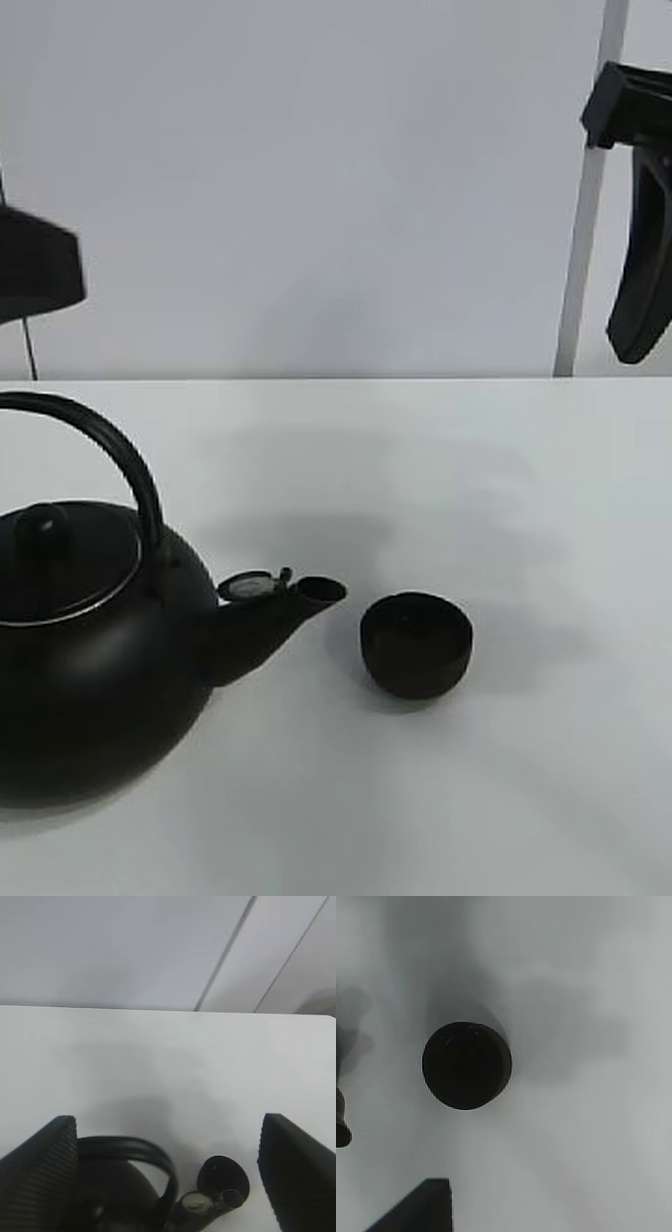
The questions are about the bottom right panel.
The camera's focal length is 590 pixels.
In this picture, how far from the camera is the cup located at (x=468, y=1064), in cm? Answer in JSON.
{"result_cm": 33.1}
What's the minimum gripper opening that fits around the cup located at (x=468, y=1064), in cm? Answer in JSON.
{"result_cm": 5.0}
